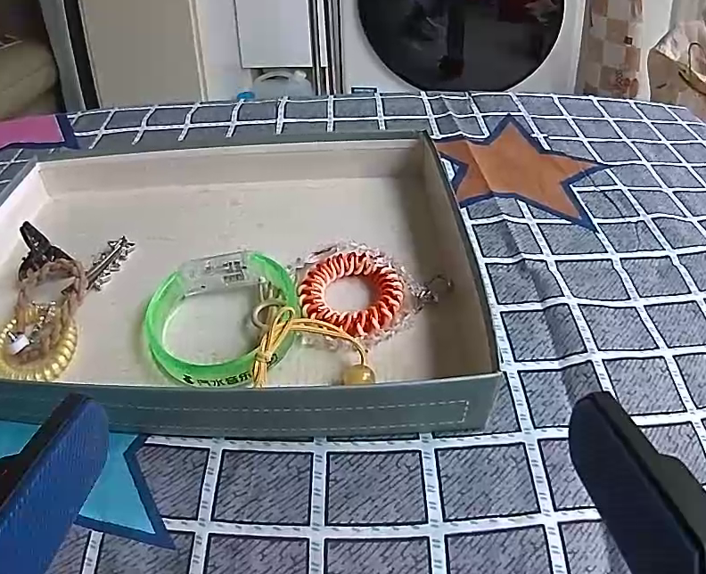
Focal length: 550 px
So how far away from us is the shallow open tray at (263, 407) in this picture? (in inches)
8.1 in from the camera.
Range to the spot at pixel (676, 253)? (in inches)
The spot at pixel (676, 253) sits about 12.0 in away.
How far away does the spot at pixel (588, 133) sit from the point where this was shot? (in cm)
The camera is 43.3 cm from the spot at pixel (588, 133).
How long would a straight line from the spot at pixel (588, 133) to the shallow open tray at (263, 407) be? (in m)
Roughly 0.376 m.
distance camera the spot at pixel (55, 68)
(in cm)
Its depth is about 105.5 cm.
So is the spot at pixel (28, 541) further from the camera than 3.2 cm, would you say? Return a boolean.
true
